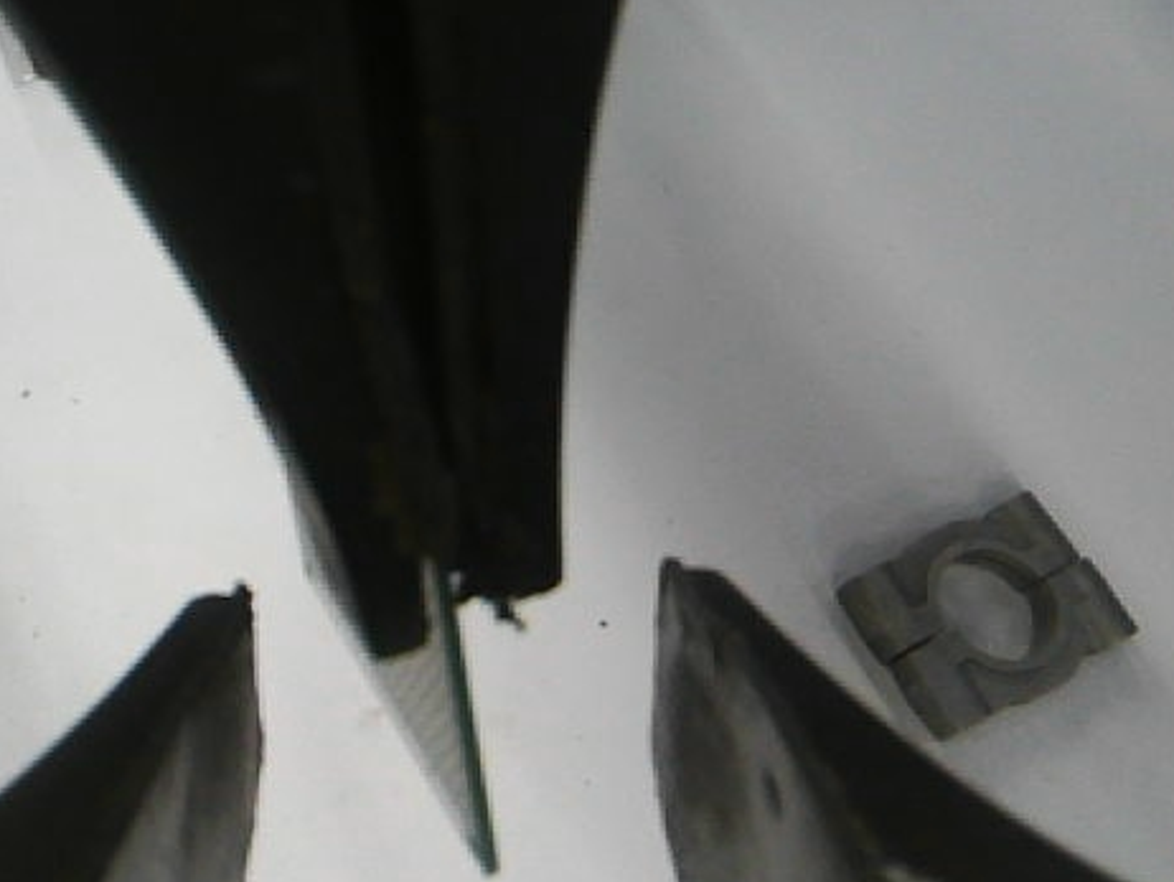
the grey bracket depth: 27.1 cm
true width of the grey bracket: 5.2 cm
